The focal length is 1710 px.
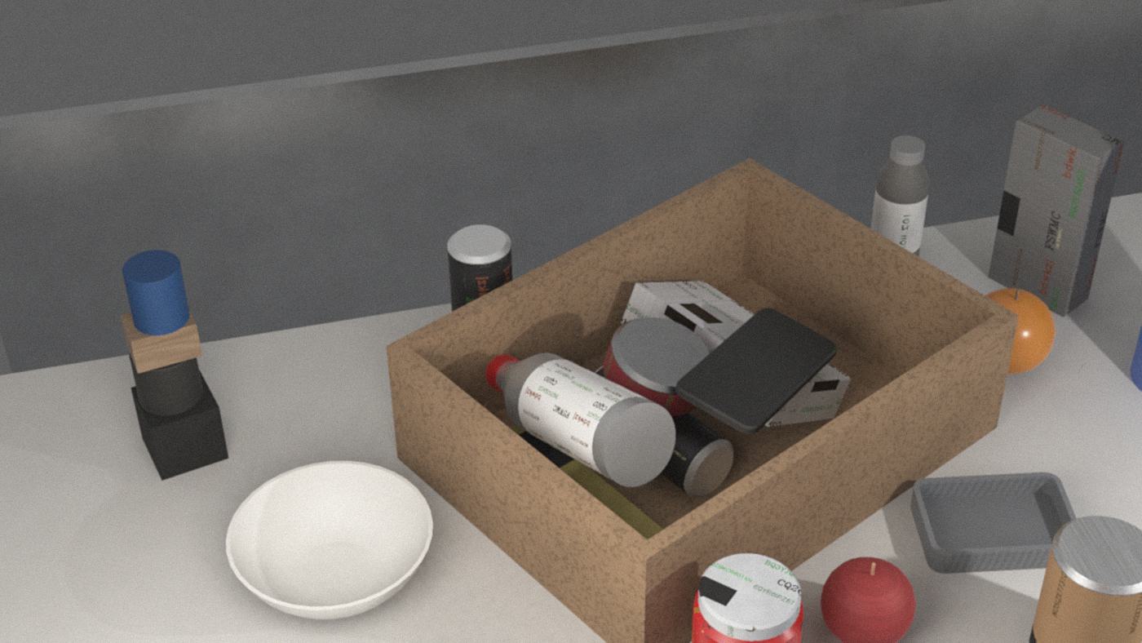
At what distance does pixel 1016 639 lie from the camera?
124.8 cm

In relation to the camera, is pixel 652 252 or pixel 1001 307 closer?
pixel 1001 307

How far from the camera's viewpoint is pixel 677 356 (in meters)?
1.356

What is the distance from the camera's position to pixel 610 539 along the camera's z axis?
1.178 metres

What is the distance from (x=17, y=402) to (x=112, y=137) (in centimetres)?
26.7

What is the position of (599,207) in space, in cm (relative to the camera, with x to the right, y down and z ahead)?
(3.0, -11.7, 175.5)

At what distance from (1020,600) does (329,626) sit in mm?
517

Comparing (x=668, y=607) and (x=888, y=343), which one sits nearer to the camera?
(x=668, y=607)

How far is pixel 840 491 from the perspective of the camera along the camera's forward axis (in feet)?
4.241

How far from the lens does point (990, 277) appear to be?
5.192ft

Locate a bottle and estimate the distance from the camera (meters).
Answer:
(586, 416), 1.252 meters

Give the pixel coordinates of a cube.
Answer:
(183, 436)

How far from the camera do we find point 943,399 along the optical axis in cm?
133.3

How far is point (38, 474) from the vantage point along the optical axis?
1.394 meters

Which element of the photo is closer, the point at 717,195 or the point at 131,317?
the point at 131,317

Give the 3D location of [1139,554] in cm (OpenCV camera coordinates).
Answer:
(38.7, 15.9, 116.3)

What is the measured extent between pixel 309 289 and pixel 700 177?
0.417 m

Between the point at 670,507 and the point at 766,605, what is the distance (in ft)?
0.727

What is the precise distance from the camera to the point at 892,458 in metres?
1.324
